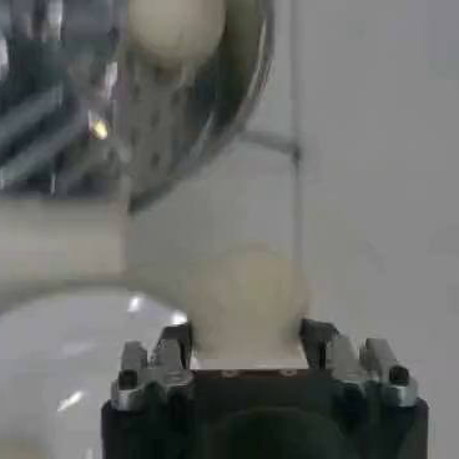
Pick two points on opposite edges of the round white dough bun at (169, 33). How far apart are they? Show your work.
True span ≈ 7.0 cm
Edges: (129, 33), (222, 33)
Span in pixels = 222 − 129 = 93 px
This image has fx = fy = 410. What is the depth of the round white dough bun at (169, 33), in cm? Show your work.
Depth = focal length × true span ÷ span in pixels = 410 × 7.0 ÷ 93 = 30.9 cm
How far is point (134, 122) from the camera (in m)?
0.299
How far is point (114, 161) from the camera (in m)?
0.287
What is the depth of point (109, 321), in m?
0.394
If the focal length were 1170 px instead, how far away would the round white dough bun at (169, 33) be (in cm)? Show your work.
Depth = focal length × true span ÷ span in pixels = 1170 × 7.0 ÷ 93 = 88.1 cm
